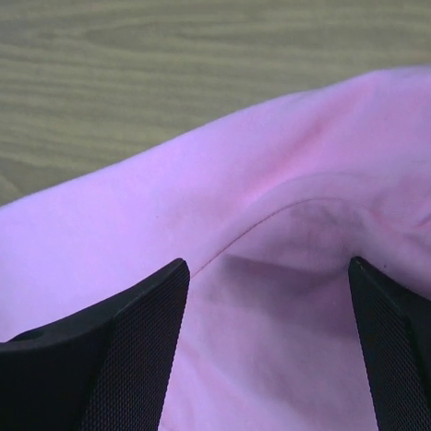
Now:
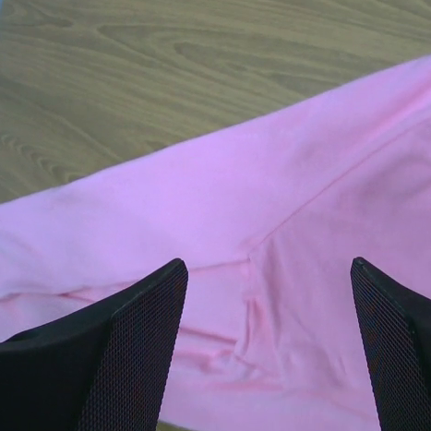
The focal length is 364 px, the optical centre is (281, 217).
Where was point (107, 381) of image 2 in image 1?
on the gripper
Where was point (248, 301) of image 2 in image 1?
hidden
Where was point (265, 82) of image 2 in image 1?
[82, 47]
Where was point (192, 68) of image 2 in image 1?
[5, 53]
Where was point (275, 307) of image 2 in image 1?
hidden
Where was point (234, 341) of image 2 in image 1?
hidden
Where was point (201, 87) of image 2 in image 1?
[19, 73]
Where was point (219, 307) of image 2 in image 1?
hidden
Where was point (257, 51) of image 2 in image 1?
[65, 9]
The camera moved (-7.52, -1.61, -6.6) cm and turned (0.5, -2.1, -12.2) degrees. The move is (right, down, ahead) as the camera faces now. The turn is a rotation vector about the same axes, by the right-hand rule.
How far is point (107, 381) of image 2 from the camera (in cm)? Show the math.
Same point in image 1: it moves with the camera, so can't triangulate
Depth by eye ≈ 8.3 cm
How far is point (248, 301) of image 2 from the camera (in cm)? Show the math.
Same point in image 1: hidden, so can't triangulate
Depth by eye ≈ 28.6 cm
